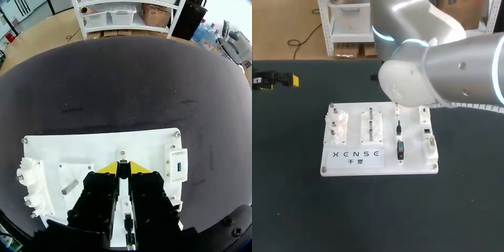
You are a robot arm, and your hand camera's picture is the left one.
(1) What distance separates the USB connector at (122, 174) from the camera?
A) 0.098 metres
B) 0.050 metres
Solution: A
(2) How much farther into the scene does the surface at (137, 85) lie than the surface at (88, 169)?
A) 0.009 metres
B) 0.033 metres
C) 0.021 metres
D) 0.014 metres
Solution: B
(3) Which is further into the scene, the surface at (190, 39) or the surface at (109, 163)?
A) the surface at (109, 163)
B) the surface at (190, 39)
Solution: B
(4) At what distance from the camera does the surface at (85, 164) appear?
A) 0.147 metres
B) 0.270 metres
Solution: A
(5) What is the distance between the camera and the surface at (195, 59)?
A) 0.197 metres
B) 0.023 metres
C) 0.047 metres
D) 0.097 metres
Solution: A
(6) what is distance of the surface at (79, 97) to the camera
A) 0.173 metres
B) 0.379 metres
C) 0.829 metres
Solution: A
